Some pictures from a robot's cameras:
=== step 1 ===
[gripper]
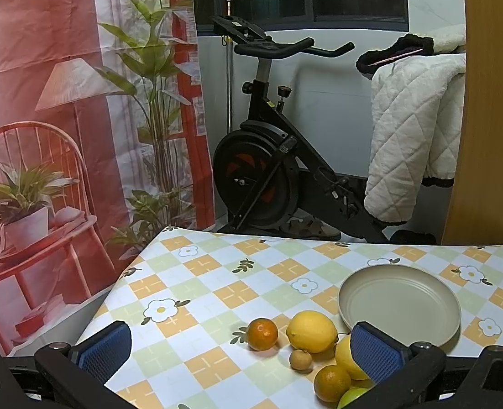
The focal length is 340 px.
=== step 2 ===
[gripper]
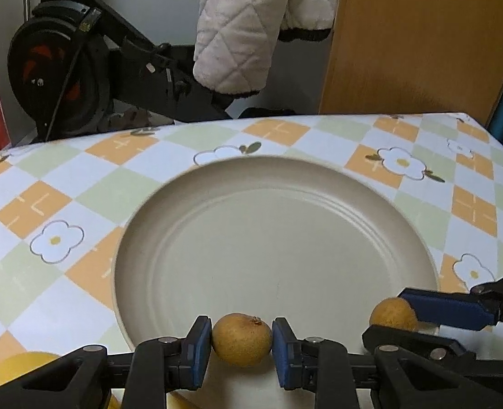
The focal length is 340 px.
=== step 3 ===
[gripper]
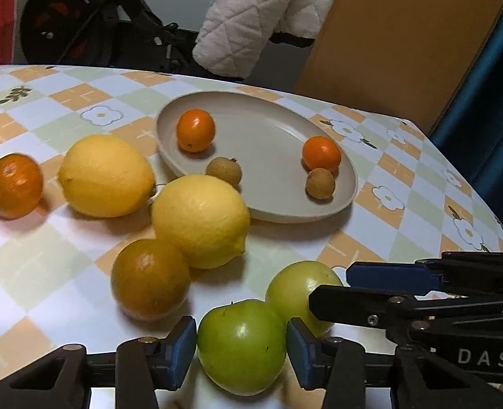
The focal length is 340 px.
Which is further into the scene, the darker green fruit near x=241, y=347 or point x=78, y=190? point x=78, y=190
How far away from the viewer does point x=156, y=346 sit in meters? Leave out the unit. 0.103
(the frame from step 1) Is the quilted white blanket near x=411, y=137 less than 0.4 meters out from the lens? no
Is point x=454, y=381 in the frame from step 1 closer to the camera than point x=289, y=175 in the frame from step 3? yes
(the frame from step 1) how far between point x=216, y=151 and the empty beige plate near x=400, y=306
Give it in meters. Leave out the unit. 1.271
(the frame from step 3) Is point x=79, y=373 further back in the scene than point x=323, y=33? no
